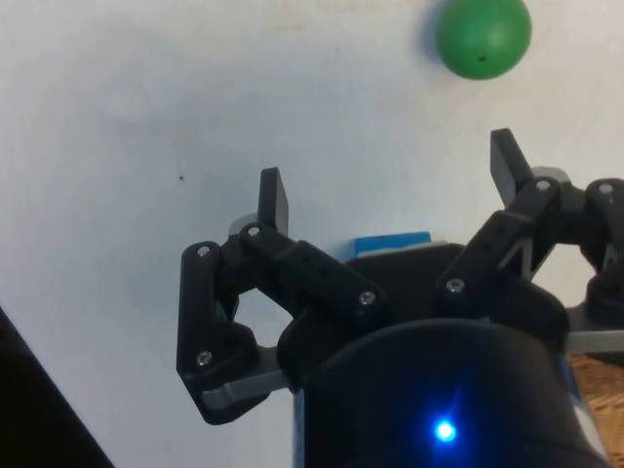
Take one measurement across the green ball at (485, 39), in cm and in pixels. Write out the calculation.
Real size ≈ 4.2 cm
Opposite edges: (437, 39), (529, 39)
Size in pixels = 529 − 437 = 92 px
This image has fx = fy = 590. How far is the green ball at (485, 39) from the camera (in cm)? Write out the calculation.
Depth = focal length × real size / size in pixels = 590 × 4.2 / 92 = 26.9 cm
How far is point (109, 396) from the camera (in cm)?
50.4
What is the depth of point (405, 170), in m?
0.359
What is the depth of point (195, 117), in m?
0.340
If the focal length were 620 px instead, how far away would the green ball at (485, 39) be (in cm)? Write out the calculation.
Depth = focal length × real size / size in pixels = 620 × 4.2 / 92 = 28.3 cm
